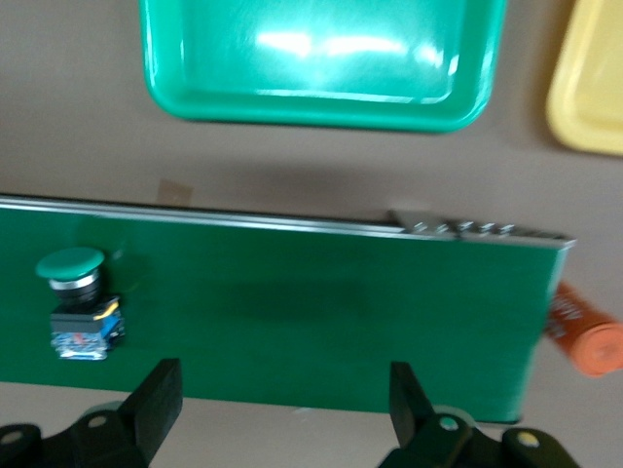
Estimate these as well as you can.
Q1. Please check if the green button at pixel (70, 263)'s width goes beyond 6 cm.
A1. no

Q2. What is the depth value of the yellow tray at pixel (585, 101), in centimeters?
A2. about 28.7 cm

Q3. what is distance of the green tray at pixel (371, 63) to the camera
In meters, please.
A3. about 0.288 m

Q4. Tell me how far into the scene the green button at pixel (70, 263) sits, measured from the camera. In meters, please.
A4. about 0.252 m

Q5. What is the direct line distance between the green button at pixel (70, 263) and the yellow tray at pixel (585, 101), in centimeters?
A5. about 39.5 cm

